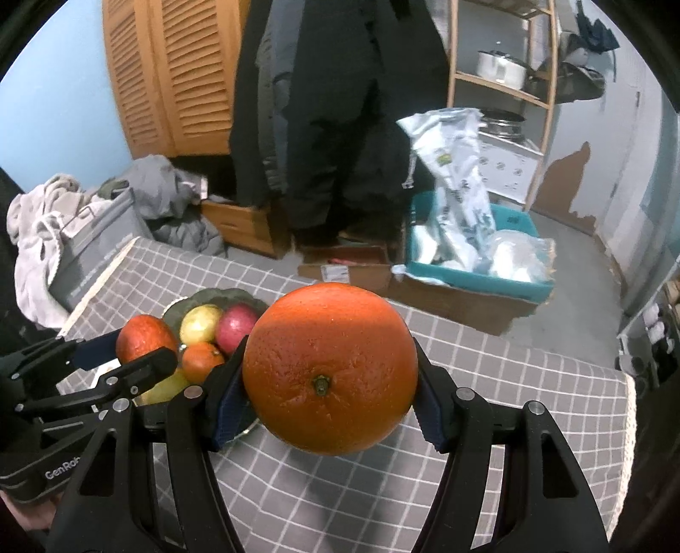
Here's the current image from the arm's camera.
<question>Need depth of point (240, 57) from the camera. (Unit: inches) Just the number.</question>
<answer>17.3</answer>
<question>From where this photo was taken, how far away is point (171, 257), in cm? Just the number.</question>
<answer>47.5</answer>
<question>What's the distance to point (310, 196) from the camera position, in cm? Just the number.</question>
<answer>56.2</answer>
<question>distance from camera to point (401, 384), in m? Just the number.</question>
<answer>0.076</answer>
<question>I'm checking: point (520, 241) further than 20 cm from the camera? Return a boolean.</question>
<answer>True</answer>
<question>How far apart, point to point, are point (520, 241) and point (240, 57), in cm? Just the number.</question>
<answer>75.7</answer>
